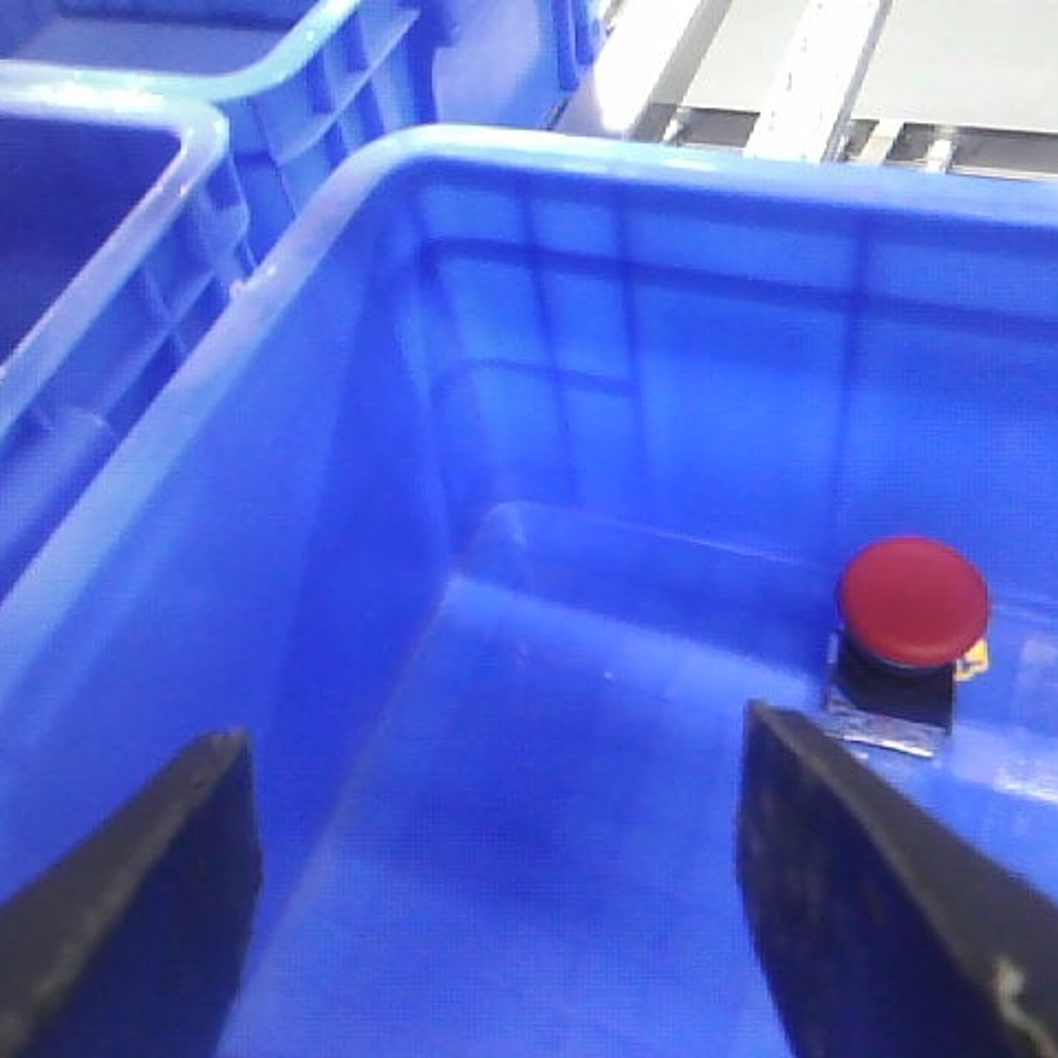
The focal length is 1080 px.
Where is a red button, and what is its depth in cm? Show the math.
Location: (913, 600)
Edge pixels: (913, 536), (913, 666)
Size in pixels = 666 − 536 = 130 px
Physical size ≈ 3.6 cm
Depth = focal length × physical size / size in pixels = 1080 × 3.6 / 130 = 29.9 cm
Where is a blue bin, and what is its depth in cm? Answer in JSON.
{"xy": [508, 490], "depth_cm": 39.7}
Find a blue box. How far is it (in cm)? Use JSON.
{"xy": [311, 78], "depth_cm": 34.9}
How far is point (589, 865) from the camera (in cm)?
32.2
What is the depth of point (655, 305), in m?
0.301
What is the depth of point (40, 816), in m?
0.220
